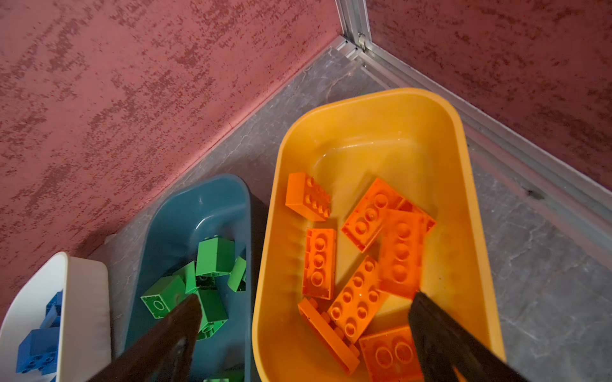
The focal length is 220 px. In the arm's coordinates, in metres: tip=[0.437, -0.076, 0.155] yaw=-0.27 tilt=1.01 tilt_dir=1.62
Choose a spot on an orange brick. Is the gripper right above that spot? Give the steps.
Orange brick: at (355, 305)
Spot straight below the gripper: (359, 304)
Offset right in the image ≈ -0.004 m
Offset up in the image ≈ -0.001 m
Image right, in the arm's axes = (cos(yaw), sin(yaw)) = (cos(-0.27), sin(-0.27)) = (0.964, -0.267)
Image up, in the arm's axes = (-sin(yaw), cos(yaw)) = (0.267, 0.964)
Move = offset right × image right + offset up × image up = -0.004 × (0.964, -0.267) + (-0.001) × (0.267, 0.964) = (-0.004, 0.000) m
Target = tip + move = (0.437, -0.076) + (-0.004, 0.000) = (0.433, -0.076) m
Distance to move = √((-0.004)² + 0.000²) = 0.004 m
Lined up (within 0.02 m)? 0.004 < 0.02, so yes
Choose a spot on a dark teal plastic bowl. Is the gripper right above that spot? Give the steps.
Dark teal plastic bowl: at (215, 207)
Spot straight below the gripper: (359, 304)
Offset right in the image ≈ -0.190 m
Offset up in the image ≈ 0.118 m
Image right, in the arm's axes = (cos(yaw), sin(yaw)) = (cos(-0.27), sin(-0.27)) = (0.964, -0.267)
Image up, in the arm's axes = (-sin(yaw), cos(yaw)) = (0.267, 0.964)
Move = offset right × image right + offset up × image up = -0.190 × (0.964, -0.267) + 0.118 × (0.267, 0.964) = (-0.152, 0.164) m
Target = tip + move = (0.437, -0.076) + (-0.152, 0.164) = (0.285, 0.088) m
Distance to move = √((-0.152)² + 0.164²) = 0.224 m
Lined up (within 0.02 m)? 0.224 ≥ 0.02, so no
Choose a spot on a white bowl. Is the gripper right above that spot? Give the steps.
White bowl: at (77, 276)
Spot straight below the gripper: (359, 304)
Offset right in the image ≈ -0.427 m
Offset up in the image ≈ 0.040 m
Image right, in the arm's axes = (cos(yaw), sin(yaw)) = (cos(-0.27), sin(-0.27)) = (0.964, -0.267)
Image up, in the arm's axes = (-sin(yaw), cos(yaw)) = (0.267, 0.964)
Move = offset right × image right + offset up × image up = -0.427 × (0.964, -0.267) + 0.040 × (0.267, 0.964) = (-0.401, 0.153) m
Target = tip + move = (0.437, -0.076) + (-0.401, 0.153) = (0.036, 0.077) m
Distance to move = √((-0.401)² + 0.153²) = 0.429 m
Lined up (within 0.02 m)? 0.429 ≥ 0.02, so no
